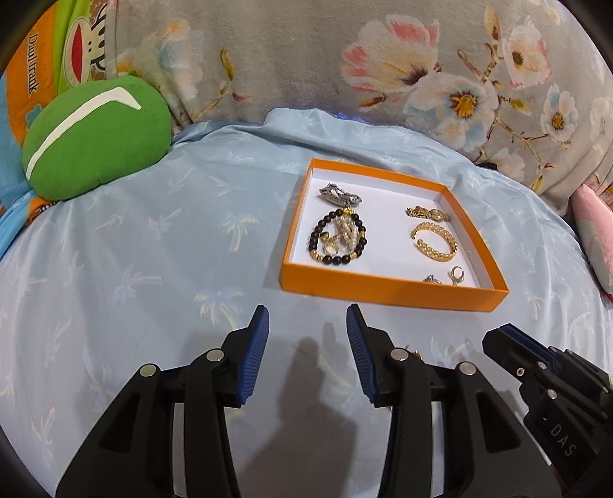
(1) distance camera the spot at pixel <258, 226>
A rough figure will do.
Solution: around 0.23 m
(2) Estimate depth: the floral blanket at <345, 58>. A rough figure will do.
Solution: around 0.31 m
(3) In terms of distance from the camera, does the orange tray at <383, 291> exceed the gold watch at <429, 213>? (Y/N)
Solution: N
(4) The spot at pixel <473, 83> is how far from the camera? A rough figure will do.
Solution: around 0.28 m
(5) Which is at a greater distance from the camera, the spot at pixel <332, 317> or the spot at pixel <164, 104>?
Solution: the spot at pixel <164, 104>
